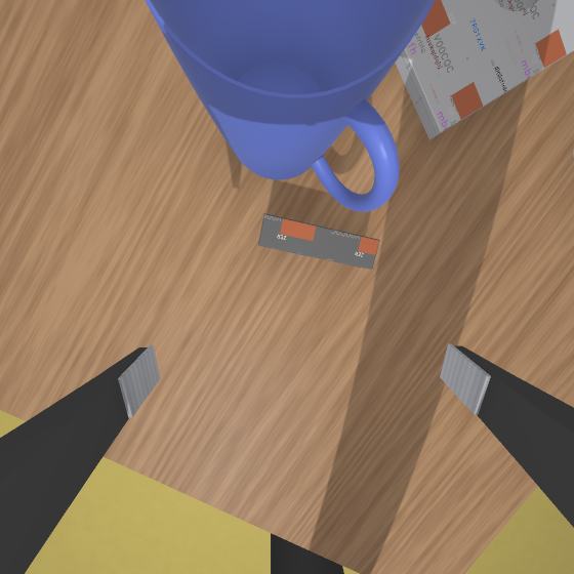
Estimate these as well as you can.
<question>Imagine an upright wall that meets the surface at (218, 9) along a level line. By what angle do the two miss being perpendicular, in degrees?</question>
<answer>85</answer>
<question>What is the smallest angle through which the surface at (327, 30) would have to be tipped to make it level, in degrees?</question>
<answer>85</answer>
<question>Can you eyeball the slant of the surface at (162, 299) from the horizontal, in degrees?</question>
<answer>0</answer>
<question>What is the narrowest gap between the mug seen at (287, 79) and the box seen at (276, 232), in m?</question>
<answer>0.015</answer>
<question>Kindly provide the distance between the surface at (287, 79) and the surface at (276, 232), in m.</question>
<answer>0.111</answer>
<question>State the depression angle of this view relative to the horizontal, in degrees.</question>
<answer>81</answer>
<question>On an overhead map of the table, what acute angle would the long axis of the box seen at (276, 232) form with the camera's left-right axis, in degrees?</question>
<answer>12</answer>
